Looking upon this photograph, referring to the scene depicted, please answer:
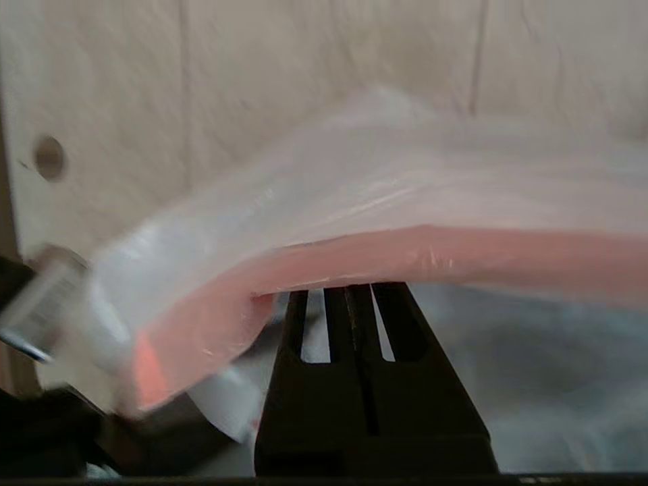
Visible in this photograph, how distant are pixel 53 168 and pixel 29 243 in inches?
5.18

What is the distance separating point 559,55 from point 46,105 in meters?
0.602

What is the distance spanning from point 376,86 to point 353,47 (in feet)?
0.146

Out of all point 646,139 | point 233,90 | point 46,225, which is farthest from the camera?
point 46,225

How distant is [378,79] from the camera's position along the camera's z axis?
42.6cm

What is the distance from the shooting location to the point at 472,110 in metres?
0.407

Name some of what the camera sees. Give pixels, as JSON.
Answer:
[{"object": "pink edge band", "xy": [479, 260]}]

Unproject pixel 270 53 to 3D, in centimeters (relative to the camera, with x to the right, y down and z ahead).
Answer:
(-5.7, -19.8, 45.3)

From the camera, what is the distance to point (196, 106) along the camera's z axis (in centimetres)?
49.2

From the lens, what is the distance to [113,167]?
546mm

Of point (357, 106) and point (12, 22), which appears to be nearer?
point (357, 106)

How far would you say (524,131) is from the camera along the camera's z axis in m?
0.397

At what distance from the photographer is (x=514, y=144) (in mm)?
401

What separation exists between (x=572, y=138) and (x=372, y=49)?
199mm

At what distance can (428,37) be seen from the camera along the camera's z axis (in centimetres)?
40.6

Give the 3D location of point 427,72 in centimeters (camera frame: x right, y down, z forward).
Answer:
(9.7, -16.0, 41.2)

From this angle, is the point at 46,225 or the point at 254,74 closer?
the point at 254,74

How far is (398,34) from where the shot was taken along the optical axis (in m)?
0.413
